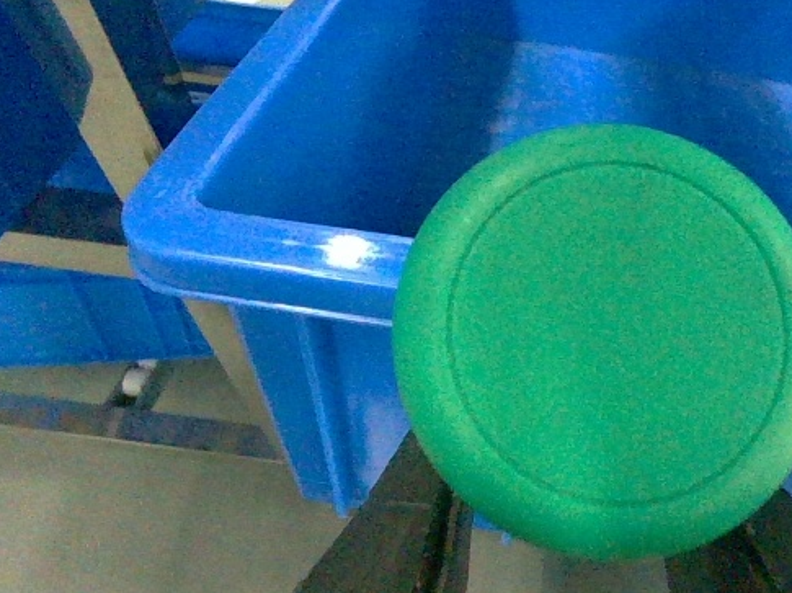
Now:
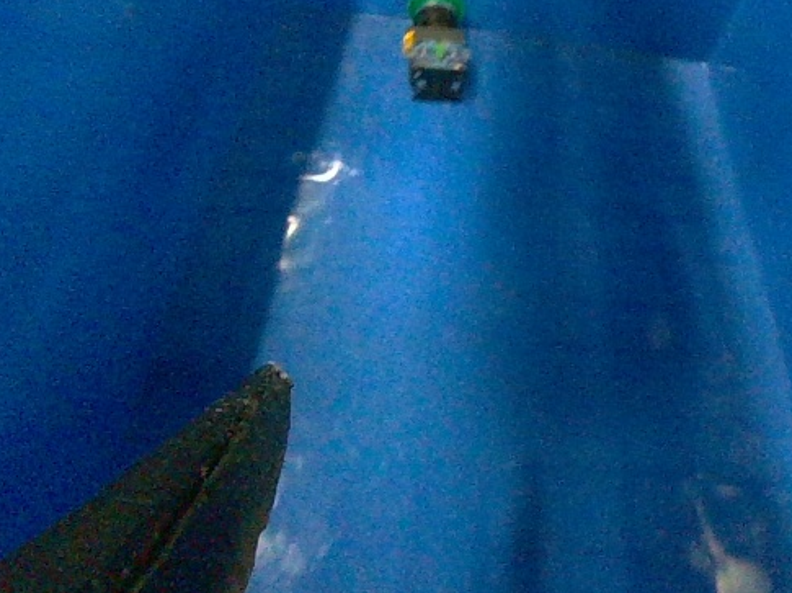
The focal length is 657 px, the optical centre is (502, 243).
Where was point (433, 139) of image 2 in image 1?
[586, 120]
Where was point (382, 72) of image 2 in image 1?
[543, 76]
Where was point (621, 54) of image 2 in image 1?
[727, 77]
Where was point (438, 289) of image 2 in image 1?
hidden
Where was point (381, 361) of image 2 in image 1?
hidden
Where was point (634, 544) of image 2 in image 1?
hidden
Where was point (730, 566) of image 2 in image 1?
out of view
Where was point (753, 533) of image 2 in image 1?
out of view
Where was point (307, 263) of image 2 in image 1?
hidden
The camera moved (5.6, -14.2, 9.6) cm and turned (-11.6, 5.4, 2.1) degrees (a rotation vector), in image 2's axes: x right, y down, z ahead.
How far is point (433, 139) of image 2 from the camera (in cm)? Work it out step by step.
Same point in image 1: (586, 120)
Lens distortion: small
With the camera's turn undone = (586, 120) rotated by (11.6, -5.4, -2.1) degrees = (519, -26)
Disparity in y = -26 - 139 = -165 px
Pixels from centre = -26 - 243 = -269 px
Depth = (focal length * move down - pixels from centre * move ahead) / disparity = (657 * (-14.2) - (-269) * 9.6) / (-165) = (-9329.4 - (-2582.4)) / (-165) = -6747 / (-165) = 40.9 cm
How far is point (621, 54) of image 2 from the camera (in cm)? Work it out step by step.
Same point in image 1: (727, 77)
Lens distortion: small
With the camera's turn undone = (727, 77) rotated by (11.6, -5.4, -2.1) degrees = (665, -75)
Disparity in y = -75 - 54 = -129 px
Pixels from centre = -75 - 243 = -318 px
Depth = (focal length * move down - pixels from centre * move ahead) / disparity = (657 * (-14.2) - (-318) * 9.6) / (-129) = (-9329.4 - (-3052.8)) / (-129) = -6276.6 / (-129) = 48.7 cm
